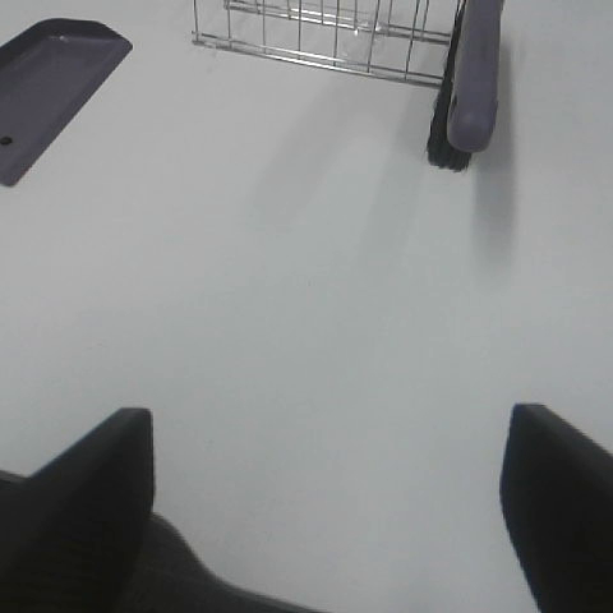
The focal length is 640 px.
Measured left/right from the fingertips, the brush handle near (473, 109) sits 0.10 metres to the right.
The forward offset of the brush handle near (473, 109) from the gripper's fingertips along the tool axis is 0.30 metres.
